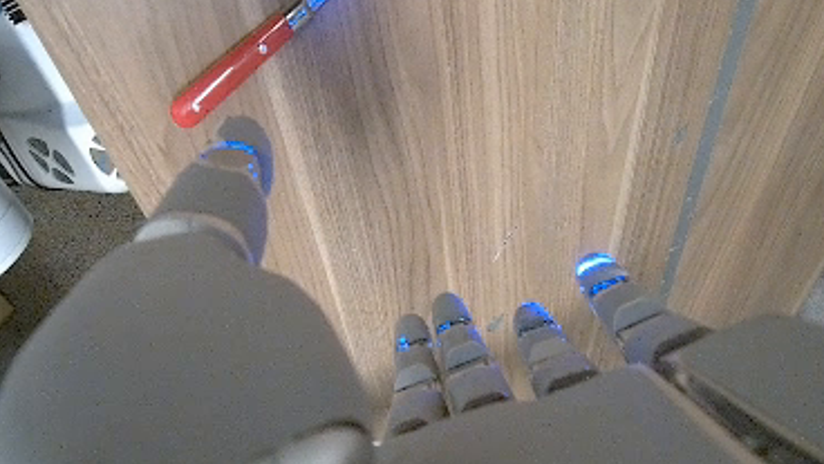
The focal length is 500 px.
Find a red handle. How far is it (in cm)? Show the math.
Position in the image: (245, 59)
Edges: (175, 121), (285, 20)
Apparent size = √((285 − 175)² + (121 − 20)²) = 149 px
True size ≈ 8.5 cm
Distance = focal length × true size / apparent size = 500 × 8.5 / 149 = 28.5 cm
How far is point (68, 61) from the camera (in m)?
0.276
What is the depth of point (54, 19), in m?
0.263
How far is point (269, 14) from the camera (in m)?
0.290
